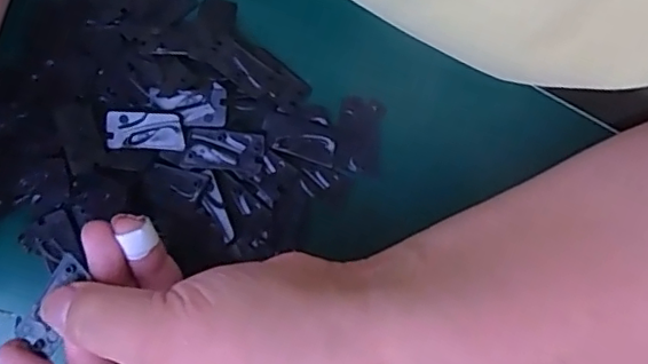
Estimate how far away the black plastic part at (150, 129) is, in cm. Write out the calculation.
Edge pixels: (106, 131), (183, 133)
True size: about 3.4 cm
Apparent size = sqrt((183 - 106)^2 + (133 - 131)^2) = 77 px
Focal length: about 650 px
Distance = focal length * true size / apparent size = 650 * 3.4 / 77 = 28.7 cm
